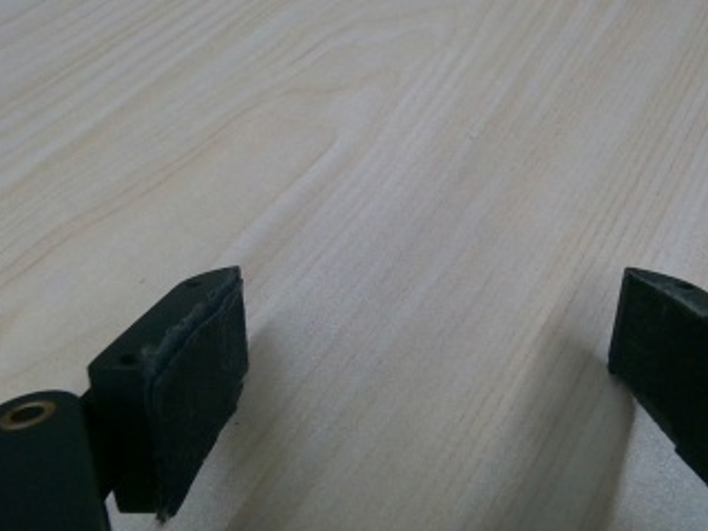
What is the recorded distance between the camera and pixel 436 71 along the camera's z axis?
0.479 ft

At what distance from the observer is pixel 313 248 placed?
0.118 m

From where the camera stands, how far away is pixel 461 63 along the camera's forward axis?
14.7 centimetres

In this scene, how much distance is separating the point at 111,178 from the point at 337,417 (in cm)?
8.8

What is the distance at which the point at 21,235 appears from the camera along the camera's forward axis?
0.408 feet

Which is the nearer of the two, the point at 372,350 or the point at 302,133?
the point at 372,350

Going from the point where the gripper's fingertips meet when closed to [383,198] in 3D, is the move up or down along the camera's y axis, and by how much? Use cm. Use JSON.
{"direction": "up", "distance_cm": 2.5}

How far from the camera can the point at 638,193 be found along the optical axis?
4.71 inches

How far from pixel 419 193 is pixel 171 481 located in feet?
0.281

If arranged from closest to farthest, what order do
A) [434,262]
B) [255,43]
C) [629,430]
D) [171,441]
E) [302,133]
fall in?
[171,441] → [629,430] → [434,262] → [302,133] → [255,43]

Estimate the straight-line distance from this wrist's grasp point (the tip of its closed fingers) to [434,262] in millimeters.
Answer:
9

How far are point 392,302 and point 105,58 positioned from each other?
4.81 inches

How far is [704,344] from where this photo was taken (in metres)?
0.066

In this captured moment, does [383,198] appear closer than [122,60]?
Yes

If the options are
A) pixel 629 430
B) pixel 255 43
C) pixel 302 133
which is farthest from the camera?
pixel 255 43

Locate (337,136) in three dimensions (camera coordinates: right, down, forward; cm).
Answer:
(-0.4, -3.6, 13.5)

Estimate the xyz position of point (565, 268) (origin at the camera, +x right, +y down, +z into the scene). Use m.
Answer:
(0.050, 0.001, 0.111)

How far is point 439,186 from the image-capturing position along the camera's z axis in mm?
125

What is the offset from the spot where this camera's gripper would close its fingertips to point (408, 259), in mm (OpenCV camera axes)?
(-4, -9, 2)

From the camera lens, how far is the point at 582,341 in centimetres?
10.2

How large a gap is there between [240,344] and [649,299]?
0.072 metres

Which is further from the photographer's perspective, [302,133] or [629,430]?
[302,133]

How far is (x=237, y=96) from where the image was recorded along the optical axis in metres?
0.145

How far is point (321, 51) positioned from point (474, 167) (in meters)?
0.064

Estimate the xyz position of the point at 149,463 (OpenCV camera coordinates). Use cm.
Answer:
(-2.6, 2.5, 6.3)

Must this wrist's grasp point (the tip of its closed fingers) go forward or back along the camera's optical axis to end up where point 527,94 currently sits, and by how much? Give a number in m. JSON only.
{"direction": "forward", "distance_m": 0.027}

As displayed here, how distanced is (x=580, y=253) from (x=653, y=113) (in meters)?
0.056
